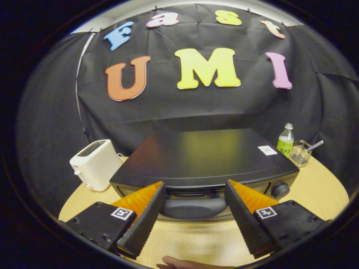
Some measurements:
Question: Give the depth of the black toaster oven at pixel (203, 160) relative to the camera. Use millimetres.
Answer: 201 mm

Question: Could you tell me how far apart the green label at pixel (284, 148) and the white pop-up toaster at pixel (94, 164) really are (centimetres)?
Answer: 67 cm

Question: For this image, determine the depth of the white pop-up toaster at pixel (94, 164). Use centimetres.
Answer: 35 cm

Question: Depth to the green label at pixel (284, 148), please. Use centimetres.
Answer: 30 cm

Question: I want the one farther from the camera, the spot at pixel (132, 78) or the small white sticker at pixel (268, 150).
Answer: the spot at pixel (132, 78)

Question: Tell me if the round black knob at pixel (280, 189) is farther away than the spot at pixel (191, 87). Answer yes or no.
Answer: no

